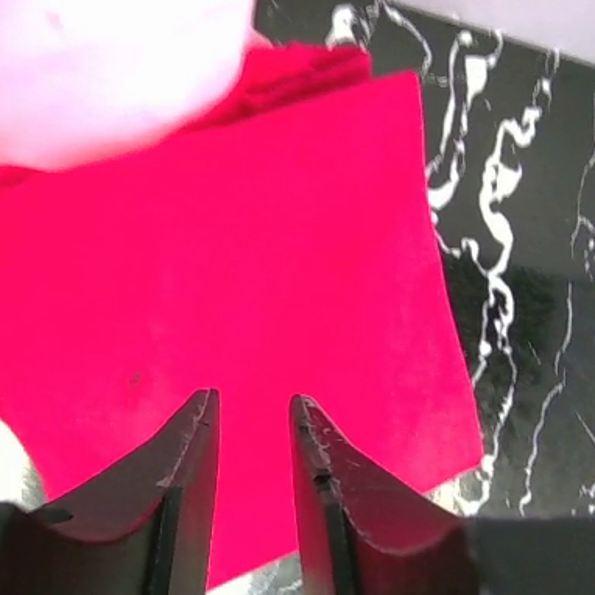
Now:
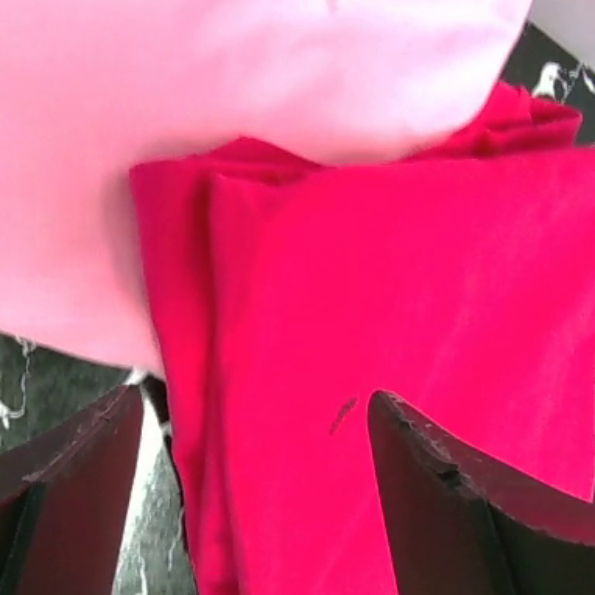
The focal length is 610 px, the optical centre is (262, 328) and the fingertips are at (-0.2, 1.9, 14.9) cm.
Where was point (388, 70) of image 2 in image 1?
[125, 68]
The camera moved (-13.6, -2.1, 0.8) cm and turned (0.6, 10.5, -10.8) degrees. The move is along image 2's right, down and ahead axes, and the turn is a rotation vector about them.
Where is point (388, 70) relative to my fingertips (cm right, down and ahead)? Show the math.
In image 1: (125, 68)
Lens distortion: small
Without the rotation = (125, 68) rotated by (-0.6, -10.5, 10.8) degrees = (58, 29)
Shift in x = 58 - 388 = -330 px
Pixels from centre = 58 - 262 = -204 px
Depth = (focal length * move right - pixels from centre * move ahead) / shift = (610 * (-13.6) - (-204) * 0.8) / (-330) = (-8296 - (-163.2)) / (-330) = -8132.8 / (-330) = 24.6 cm
Right of the camera = (x - centre x) * depth / focal length = (388 - 262) * 24.6 / 610 = 5.1 cm
Down from the camera = (y - centre y) * depth / focal length = (70 - 328) * 24.6 / 610 = -10.4 cm
From the fingertips = (right, down, depth) - fingertips = (5.1, -10.4, 24.6) - (-0.2, 1.9, 14.9) = (5.3, -12.3, 9.7) cm
Between the fingers? no
